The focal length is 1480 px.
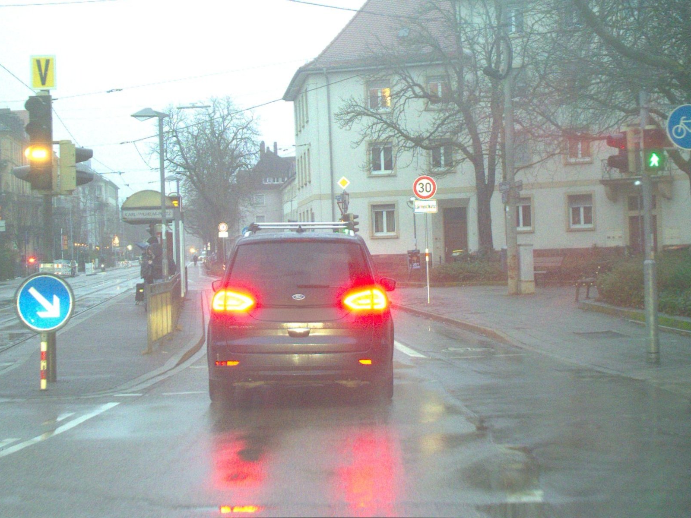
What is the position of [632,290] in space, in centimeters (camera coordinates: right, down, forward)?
(545, 59, 2810)

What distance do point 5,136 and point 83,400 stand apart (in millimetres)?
3049

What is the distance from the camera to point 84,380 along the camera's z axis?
52.7ft

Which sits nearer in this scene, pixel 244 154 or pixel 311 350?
pixel 311 350

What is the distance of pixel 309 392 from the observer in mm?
13572

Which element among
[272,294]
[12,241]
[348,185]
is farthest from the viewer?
[348,185]

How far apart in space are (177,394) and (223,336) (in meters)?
0.82

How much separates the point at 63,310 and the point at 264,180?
351cm

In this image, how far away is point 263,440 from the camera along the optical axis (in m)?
13.7

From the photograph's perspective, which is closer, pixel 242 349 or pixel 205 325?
pixel 242 349

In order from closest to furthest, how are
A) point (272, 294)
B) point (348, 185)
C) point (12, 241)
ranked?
point (272, 294)
point (12, 241)
point (348, 185)

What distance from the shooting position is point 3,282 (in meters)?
15.9

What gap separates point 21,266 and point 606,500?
29.3 feet

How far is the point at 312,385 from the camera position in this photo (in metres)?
13.9

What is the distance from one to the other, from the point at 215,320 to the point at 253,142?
2.06m

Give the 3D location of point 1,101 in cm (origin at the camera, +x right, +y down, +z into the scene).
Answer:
(-388, -177, 1666)

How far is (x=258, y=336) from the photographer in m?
13.6

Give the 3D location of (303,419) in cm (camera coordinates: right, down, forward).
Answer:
(-39, 147, 1362)

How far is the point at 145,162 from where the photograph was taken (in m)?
16.3

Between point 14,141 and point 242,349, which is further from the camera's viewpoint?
point 14,141

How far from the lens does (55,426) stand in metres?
12.8

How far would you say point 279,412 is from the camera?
44.8 feet

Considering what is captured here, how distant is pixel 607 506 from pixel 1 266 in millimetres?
9050
